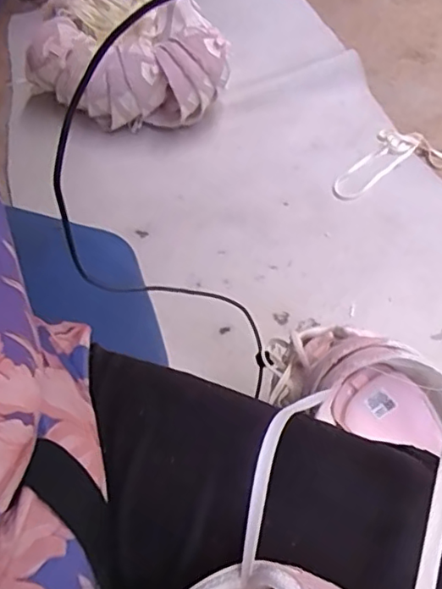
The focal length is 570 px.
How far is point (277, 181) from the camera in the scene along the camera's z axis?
1145 millimetres

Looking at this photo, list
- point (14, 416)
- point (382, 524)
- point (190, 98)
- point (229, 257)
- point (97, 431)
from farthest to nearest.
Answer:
point (190, 98), point (229, 257), point (97, 431), point (382, 524), point (14, 416)

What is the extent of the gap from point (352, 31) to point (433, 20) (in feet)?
0.713

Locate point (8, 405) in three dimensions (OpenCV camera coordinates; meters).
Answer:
(-0.093, 0.049, 0.250)

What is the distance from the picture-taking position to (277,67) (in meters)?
1.356

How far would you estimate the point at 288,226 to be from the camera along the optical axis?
3.502ft

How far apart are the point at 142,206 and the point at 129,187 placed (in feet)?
0.219

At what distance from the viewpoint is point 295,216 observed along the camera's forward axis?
108.2 centimetres

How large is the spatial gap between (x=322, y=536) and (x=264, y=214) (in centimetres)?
84.0

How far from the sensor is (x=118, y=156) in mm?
1234

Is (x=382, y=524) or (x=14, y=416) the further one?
(x=382, y=524)

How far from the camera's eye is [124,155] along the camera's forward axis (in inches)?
48.63

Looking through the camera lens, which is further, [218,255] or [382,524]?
[218,255]

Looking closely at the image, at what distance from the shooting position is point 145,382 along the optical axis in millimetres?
407

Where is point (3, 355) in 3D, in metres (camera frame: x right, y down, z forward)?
(-0.095, 0.027, 0.250)

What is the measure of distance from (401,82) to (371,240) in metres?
0.483

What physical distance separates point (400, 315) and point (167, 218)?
1.558ft

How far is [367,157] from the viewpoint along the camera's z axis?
1.150m

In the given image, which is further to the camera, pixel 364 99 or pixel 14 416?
pixel 364 99

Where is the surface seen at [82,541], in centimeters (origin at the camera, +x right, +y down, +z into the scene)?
(-7.7, 13.7, 31.3)

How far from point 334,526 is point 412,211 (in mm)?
850

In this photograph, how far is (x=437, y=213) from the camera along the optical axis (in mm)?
1042

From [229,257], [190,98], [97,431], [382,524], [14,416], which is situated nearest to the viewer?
[14,416]
